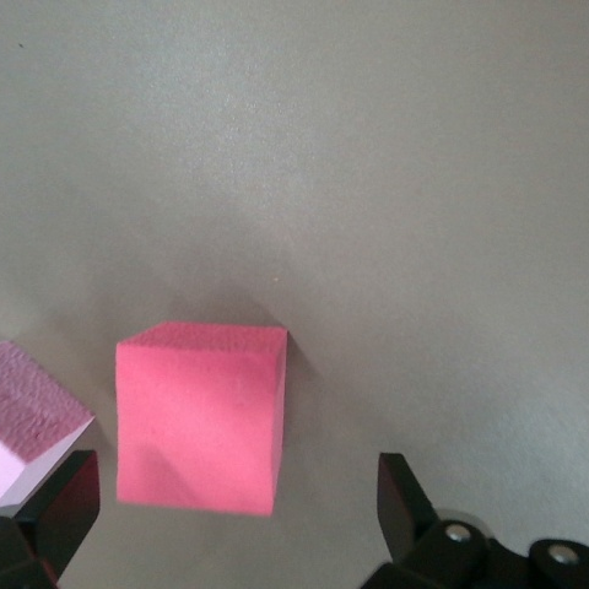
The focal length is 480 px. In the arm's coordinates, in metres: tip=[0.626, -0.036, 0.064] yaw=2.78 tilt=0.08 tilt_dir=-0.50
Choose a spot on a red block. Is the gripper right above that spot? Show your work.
Red block: pixel (198, 415)
Spot straight below the gripper: (241, 466)
Gap right in the image ≈ -0.016 m
Gap up in the image ≈ 0.020 m
Image right, in the arm's axes = (cos(yaw), sin(yaw)) = (cos(2.78), sin(2.78)) = (-0.935, 0.354)
Image up, in the arm's axes = (-sin(yaw), cos(yaw)) = (-0.354, -0.935)
Move = gap right * image right + gap up * image up = -0.016 * (-0.935, 0.354) + 0.020 * (-0.354, -0.935) = (0.008, -0.024) m
Goal = tip + move = (0.626, -0.036) + (0.008, -0.024) = (0.634, -0.060) m
Distance to move = sqrt(0.008^2 + (-0.024)^2) = 0.025 m
Lined up (within 0.02 m)? 0.025 >= 0.02, so no
